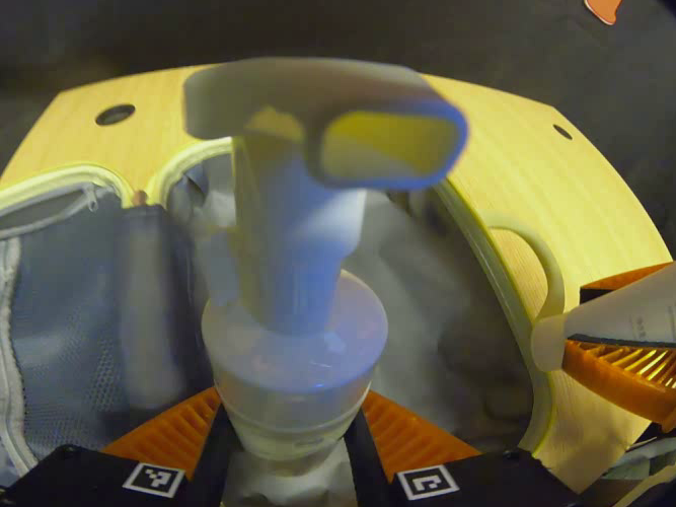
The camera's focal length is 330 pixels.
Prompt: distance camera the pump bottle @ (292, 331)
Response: 8.5 cm

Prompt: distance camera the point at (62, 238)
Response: 18.0 cm

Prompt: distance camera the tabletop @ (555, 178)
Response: 44.1 cm

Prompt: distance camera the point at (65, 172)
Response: 17.8 cm

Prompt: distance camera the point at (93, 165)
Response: 18.6 cm

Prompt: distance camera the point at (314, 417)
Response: 8.9 cm

